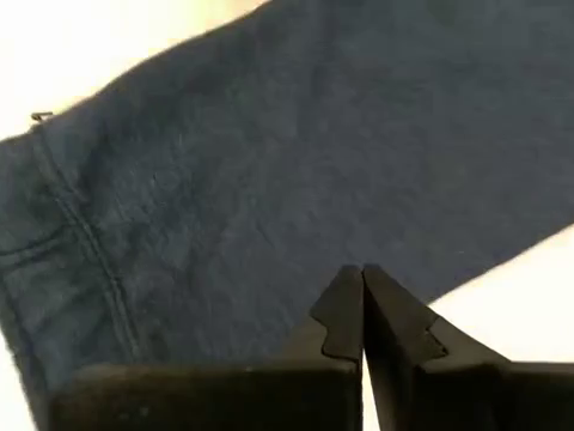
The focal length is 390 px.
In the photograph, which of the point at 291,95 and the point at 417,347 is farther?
the point at 291,95

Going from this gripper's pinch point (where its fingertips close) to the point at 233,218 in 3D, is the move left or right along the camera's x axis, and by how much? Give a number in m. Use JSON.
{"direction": "left", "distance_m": 0.045}

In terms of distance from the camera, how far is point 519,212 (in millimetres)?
183

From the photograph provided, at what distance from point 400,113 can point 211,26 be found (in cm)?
11.1

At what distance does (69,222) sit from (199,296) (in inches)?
2.55

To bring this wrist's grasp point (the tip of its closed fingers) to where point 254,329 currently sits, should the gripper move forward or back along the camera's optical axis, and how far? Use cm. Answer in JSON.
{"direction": "forward", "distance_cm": 6.9}

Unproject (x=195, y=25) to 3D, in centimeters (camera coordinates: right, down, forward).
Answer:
(-4.9, -10.2, 21.3)

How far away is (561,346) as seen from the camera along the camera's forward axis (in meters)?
0.17

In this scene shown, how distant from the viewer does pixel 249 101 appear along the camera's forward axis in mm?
196

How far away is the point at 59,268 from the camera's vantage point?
0.575 feet

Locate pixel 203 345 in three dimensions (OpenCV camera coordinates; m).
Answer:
(-0.036, 0.058, 0.175)

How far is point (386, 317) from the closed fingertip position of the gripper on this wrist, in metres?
0.04

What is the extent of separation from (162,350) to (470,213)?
0.517ft

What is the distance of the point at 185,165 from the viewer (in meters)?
0.19

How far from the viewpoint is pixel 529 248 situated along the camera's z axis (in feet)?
0.59

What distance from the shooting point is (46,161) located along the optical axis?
0.18 metres

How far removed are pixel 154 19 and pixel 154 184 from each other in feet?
0.32

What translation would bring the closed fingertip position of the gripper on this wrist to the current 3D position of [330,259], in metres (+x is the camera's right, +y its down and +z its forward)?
(0.001, 0.002, 0.076)

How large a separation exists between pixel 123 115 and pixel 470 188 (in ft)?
0.56

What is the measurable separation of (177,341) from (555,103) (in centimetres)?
22.3

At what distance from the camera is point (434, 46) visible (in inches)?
7.91

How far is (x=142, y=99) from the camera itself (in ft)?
0.61

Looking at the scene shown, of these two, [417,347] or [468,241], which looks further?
[468,241]

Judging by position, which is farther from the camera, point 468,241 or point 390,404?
point 468,241

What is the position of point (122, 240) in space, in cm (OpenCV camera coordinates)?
(-7.3, 1.1, 18.0)
